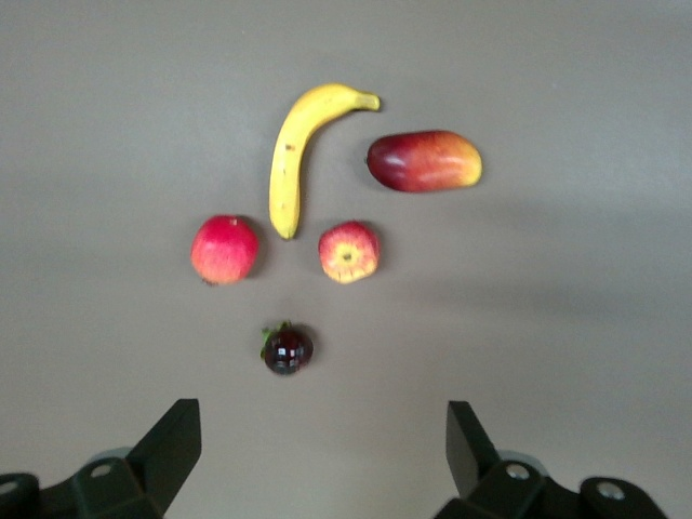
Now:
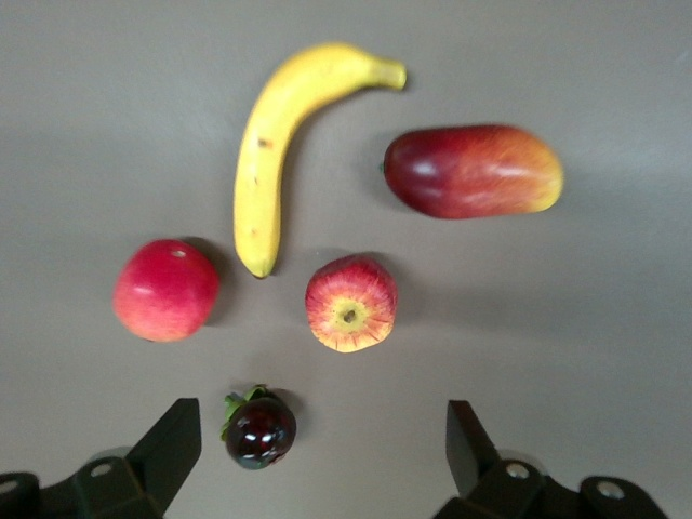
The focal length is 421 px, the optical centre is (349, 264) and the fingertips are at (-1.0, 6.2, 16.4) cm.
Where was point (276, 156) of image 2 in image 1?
[297, 155]
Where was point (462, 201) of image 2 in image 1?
[417, 180]
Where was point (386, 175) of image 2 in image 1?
[369, 166]
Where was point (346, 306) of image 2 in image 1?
[345, 250]
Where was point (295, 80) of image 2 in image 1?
[309, 107]
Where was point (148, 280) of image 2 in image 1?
[214, 239]
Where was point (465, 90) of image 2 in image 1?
[418, 109]
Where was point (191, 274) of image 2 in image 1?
[241, 235]
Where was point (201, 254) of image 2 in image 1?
[247, 225]
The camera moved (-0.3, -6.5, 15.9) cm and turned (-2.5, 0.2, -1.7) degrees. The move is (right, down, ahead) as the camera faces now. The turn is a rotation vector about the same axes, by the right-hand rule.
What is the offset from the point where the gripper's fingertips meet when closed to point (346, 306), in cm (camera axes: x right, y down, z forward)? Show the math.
Same point in image 1: (345, 250)
Lens distortion: small
Without the rotation = (345, 250) rotated by (2.5, -0.2, 1.7) degrees = (344, 231)
Shift in y = 231 - 306 = -75 px
Pixels from centre = 231 - 264 = -33 px
Depth = (focal length × move down - pixels from centre × move ahead) / shift = (421 × (-6.5) - (-33) × 15.9) / (-75) = (-2736.5 - (-524.7)) / (-75) = -2211.8 / (-75) = 29.5 cm
Right of the camera = (x - centre x) × depth / focal length = (346 - 349) × 29.5 / 421 = -0.2 cm
Down from the camera = (y - centre y) × depth / focal length = (306 - 264) × 29.5 / 421 = 2.9 cm
Offset = (right, down, depth) - fingertips = (-0.2, 2.9, 29.5) - (-1.0, 6.2, 16.4) = (0.8, -3.3, 13.1) cm
Is that point where the fingertips would close? no
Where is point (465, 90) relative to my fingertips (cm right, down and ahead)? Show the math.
Same point in image 1: (418, 109)
Lens distortion: small
Without the rotation = (418, 109) rotated by (2.5, -0.2, 1.7) degrees = (423, 90)
Shift in x = 423 - 465 = -42 px
Pixels from centre = 423 - 349 = 74 px
Depth = (focal length × move right - pixels from centre × move ahead) / shift = (421 × (-0.3) - 74 × 15.9) / (-42) = (-126.3 - 1176.6) / (-42) = -1302.9 / (-42) = 31.0 cm
Right of the camera = (x - centre x) × depth / focal length = (465 - 349) × 31.0 / 421 = 8.5 cm
Down from the camera = (y - centre y) × depth / focal length = (90 - 264) × 31.0 / 421 = -12.8 cm
Offset = (right, down, depth) - fingertips = (8.5, -12.8, 31.0) - (-1.0, 6.2, 16.4) = (9.5, -19.0, 14.6) cm
Is that point where the fingertips would close? no
